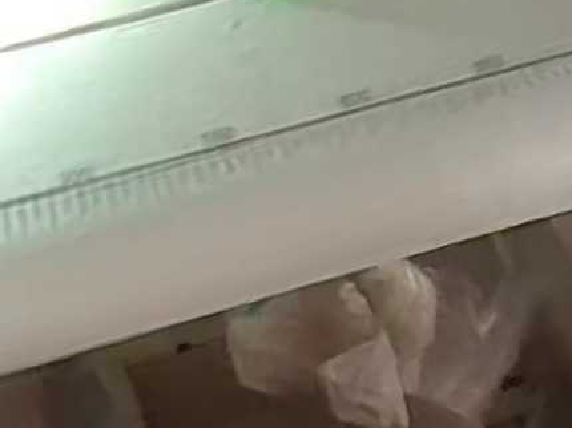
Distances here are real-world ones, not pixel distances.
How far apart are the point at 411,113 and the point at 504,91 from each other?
3.6 cm

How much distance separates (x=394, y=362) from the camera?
0.52 meters

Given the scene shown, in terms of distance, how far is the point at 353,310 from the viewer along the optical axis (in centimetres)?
51.1

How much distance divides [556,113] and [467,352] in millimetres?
582

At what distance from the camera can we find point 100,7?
1.285 feet

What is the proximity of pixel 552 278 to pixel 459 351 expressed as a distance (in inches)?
4.30

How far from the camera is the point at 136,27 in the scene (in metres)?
0.39

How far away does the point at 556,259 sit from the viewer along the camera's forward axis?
3.156 ft

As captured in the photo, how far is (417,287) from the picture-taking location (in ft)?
1.72

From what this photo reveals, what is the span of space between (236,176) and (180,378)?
603 mm

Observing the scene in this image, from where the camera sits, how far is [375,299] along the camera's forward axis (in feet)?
1.71

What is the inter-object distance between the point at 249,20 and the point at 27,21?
0.271 ft

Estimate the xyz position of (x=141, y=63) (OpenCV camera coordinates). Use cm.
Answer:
(-5.2, -5.5, 38.2)

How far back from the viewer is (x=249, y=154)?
1.150 feet

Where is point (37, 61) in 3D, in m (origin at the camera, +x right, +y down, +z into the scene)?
(-0.091, -0.056, 0.381)

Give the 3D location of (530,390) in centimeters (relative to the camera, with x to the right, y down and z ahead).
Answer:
(21.3, 15.4, 95.2)

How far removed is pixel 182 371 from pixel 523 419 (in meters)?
0.30

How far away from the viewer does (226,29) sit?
15.25 inches
